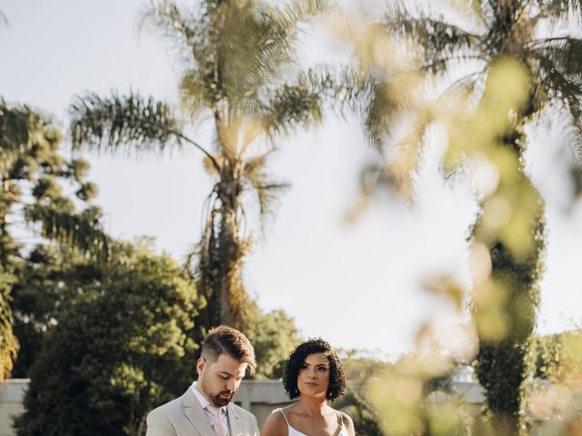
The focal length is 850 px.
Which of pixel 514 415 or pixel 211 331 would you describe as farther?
pixel 514 415

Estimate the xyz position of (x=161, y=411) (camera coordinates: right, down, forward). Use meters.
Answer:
(-0.60, 0.90, 3.98)

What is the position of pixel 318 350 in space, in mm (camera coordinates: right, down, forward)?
(172, 820, 5297)

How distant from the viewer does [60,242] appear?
53.7ft

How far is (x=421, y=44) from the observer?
13586 millimetres

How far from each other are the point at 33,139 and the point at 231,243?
407 cm

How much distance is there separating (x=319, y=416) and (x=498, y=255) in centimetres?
850

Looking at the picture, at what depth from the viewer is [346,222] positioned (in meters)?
12.9

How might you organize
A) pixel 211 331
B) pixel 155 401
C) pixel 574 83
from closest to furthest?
pixel 211 331
pixel 574 83
pixel 155 401

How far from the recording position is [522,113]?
1307 cm

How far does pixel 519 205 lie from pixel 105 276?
58.5 feet

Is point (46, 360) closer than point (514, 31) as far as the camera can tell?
No

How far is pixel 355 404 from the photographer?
13836mm

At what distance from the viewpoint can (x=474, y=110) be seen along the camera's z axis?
13156mm

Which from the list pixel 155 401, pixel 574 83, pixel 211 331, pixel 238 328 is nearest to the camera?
pixel 211 331

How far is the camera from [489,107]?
41.8 feet

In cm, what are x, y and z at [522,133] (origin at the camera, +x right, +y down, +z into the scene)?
(365, -133, 1347)

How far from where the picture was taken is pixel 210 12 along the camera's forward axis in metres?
16.2

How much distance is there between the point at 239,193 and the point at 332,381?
11.2 metres

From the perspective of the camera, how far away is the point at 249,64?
14.3 m

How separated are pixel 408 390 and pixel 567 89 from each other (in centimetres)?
514

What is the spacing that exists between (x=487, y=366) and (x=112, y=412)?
9.92 meters

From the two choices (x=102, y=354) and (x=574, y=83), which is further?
(x=102, y=354)
